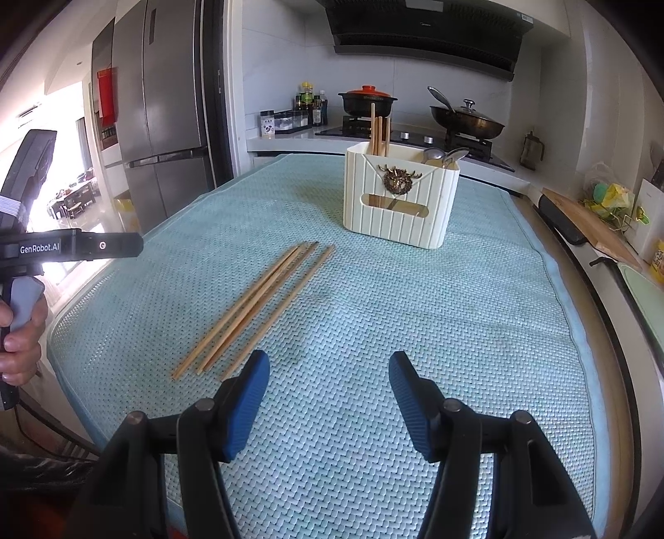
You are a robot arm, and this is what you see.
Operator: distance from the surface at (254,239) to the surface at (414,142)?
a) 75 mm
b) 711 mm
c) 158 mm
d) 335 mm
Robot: b)
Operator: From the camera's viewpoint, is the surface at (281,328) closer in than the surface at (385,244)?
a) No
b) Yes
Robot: b)
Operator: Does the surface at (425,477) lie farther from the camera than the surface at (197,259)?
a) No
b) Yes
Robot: a)
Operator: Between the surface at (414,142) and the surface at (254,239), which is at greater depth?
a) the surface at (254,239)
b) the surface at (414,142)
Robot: b)
